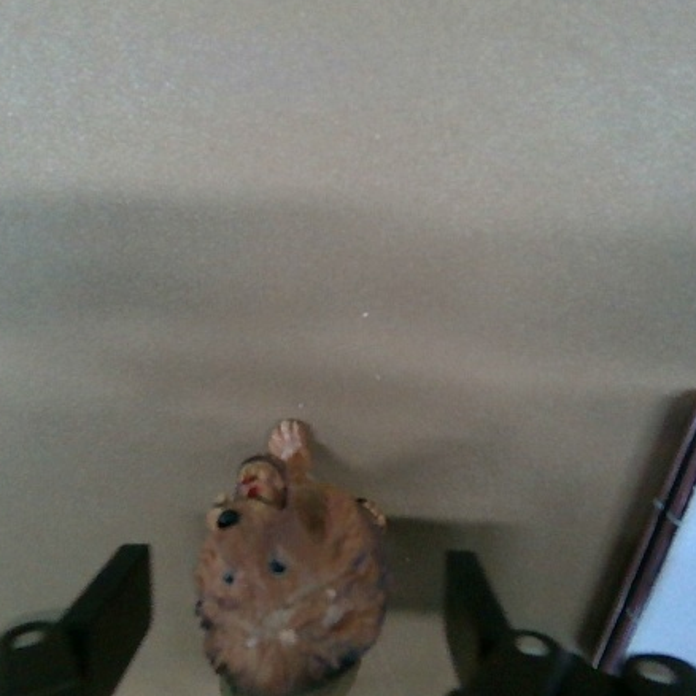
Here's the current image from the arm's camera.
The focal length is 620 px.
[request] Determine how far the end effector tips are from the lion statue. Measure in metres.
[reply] roughly 0.081 m
